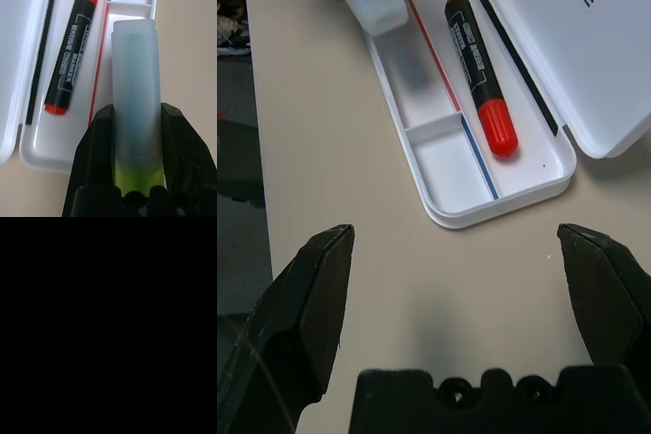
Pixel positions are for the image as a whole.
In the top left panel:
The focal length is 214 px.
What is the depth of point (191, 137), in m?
0.090
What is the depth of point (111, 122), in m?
0.103
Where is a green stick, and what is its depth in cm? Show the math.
Location: (135, 103)
Endpoints: (113, 108), (160, 106)
Size in the image = sqrt((160 - 113)^2 + (108 - 106)^2) = 47 px
Physical size ≈ 2.5 cm
Distance from the camera = focal length * physical size / size in the image = 214 * 2.5 / 47 = 11.4 cm
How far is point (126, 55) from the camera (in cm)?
11.2
